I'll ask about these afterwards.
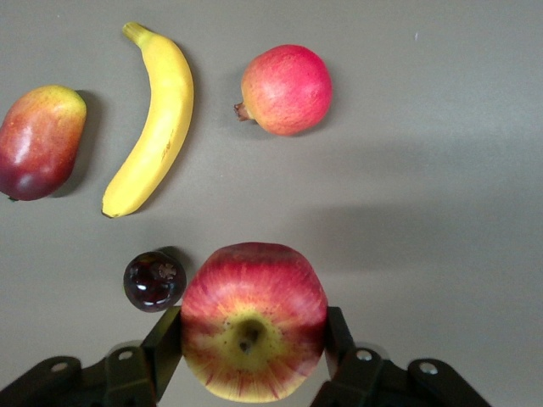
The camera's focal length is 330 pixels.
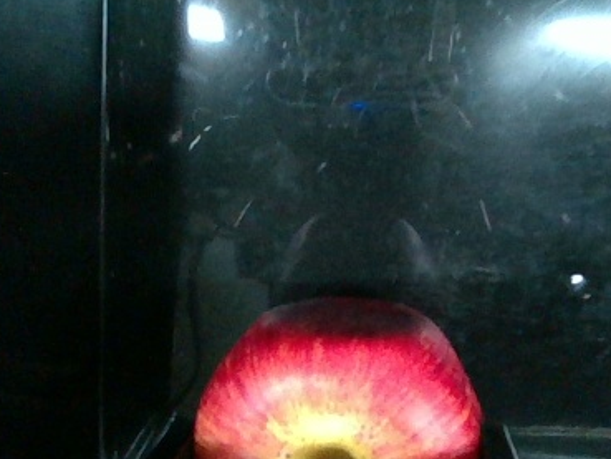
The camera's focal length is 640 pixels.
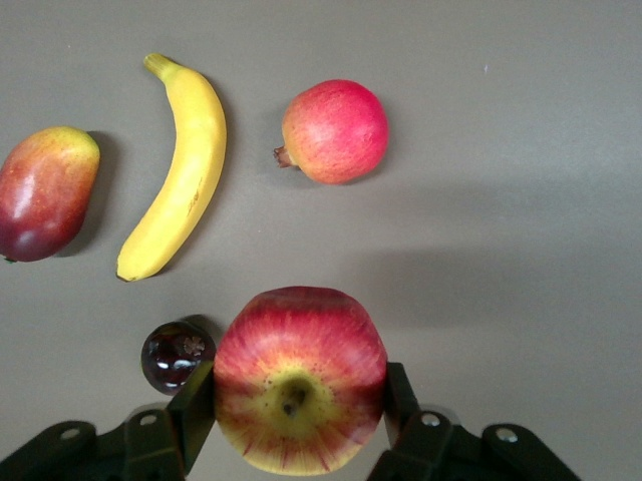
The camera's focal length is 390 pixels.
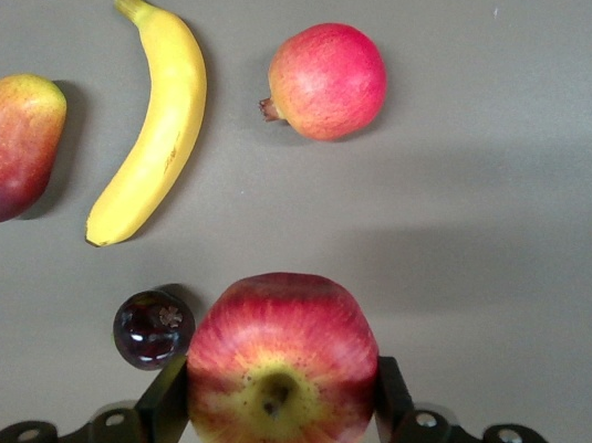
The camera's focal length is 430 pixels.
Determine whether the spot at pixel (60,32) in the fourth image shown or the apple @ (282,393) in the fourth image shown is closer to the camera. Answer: the apple @ (282,393) in the fourth image shown
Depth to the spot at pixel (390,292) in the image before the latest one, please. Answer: about 345 mm
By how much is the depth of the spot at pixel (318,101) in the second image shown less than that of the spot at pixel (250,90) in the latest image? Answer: 144 mm
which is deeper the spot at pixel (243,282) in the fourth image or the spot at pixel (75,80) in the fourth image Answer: the spot at pixel (75,80) in the fourth image
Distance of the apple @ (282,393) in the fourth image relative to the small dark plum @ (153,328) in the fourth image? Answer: about 209 mm
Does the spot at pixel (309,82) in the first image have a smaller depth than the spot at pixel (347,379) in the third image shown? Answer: no
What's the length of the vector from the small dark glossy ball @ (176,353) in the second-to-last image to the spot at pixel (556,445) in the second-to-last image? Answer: about 351 mm
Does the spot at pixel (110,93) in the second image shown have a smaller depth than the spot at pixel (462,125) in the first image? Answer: yes
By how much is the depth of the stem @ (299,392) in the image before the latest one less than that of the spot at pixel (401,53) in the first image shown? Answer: 179 mm
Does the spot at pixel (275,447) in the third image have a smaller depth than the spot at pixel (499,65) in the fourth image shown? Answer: yes
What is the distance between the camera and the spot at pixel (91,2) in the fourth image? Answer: about 335 mm
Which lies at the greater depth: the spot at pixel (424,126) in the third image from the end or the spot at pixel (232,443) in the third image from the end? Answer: the spot at pixel (424,126) in the third image from the end
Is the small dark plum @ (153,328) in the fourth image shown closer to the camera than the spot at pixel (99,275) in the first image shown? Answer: yes
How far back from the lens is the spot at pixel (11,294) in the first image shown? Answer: about 381 mm
